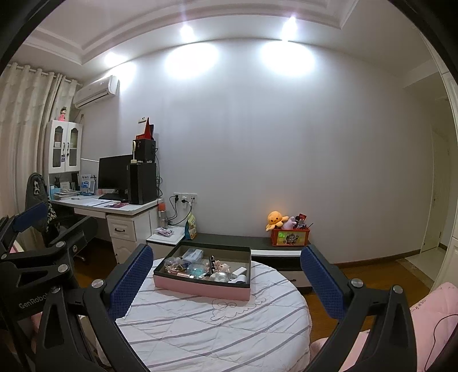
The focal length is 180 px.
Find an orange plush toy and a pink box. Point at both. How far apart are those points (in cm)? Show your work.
Orange plush toy: pixel (275, 220), depth: about 144.2 cm
Pink box: pixel (237, 257), depth: about 63.1 cm
Offset across the image: about 38.2 cm
Depth offset = 144.2 - 63.1 = 81.1 cm
Total distance = sqrt(offset across the image^2 + depth offset^2) = sqrt(38.2^2 + 81.1^2) = 89.6 cm
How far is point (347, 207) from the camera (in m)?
1.488
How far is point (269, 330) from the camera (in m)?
0.302
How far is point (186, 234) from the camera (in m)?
1.534
